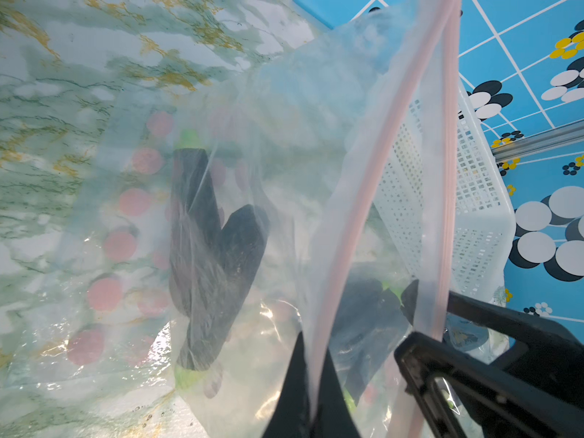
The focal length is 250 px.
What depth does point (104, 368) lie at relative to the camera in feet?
0.785

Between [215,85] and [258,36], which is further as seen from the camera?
[258,36]

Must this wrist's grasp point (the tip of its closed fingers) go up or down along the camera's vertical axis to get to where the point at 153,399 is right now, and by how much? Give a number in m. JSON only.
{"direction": "down", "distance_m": 0.116}

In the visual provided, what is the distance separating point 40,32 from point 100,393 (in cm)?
31.7

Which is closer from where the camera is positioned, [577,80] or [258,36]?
[258,36]

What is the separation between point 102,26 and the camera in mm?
263

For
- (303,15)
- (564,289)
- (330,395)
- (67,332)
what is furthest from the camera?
(564,289)

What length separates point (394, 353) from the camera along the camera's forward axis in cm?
10.4

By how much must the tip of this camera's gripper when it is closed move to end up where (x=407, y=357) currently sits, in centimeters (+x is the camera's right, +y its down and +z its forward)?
(4.1, 0.7, 0.2)

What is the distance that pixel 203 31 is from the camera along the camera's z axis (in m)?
0.313

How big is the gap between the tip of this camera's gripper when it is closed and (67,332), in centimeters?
24.4

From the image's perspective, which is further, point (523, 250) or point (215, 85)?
point (523, 250)

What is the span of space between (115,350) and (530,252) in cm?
91.1

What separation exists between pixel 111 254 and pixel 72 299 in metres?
0.044

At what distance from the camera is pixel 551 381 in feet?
0.377

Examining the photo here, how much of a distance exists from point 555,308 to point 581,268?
0.355 feet

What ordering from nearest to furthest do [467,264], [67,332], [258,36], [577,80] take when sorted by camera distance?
[67,332]
[258,36]
[467,264]
[577,80]

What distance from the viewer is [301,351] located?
0.083 metres

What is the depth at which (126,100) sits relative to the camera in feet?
0.873

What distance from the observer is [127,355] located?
0.248 meters

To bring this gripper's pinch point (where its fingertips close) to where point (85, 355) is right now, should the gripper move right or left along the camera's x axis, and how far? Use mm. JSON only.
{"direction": "left", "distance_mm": 187}

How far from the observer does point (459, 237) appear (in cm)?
48.9

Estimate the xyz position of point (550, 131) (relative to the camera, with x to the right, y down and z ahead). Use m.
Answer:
(0.703, -0.222, 0.611)

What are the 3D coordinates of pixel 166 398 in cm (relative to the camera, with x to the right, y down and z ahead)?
(-12.2, 16.5, 25.8)

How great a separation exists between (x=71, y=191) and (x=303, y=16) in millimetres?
401

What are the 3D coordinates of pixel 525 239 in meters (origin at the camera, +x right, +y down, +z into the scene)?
(0.658, 0.054, 0.654)

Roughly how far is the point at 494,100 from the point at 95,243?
0.789 metres
